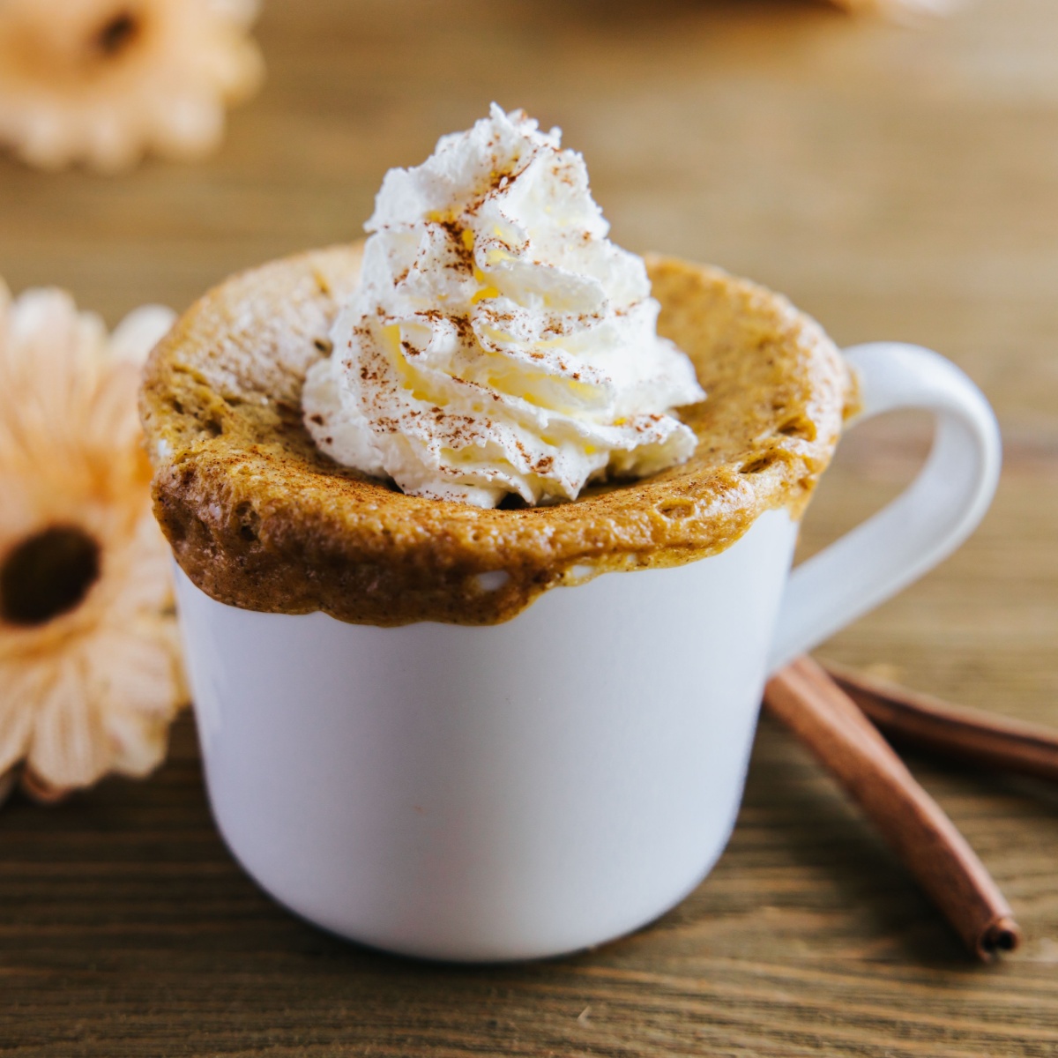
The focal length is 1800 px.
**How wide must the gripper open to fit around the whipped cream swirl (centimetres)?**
5.0

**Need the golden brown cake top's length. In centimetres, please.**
8.7

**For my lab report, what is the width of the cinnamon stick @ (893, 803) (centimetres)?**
0.9

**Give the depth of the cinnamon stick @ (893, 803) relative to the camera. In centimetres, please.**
26.9

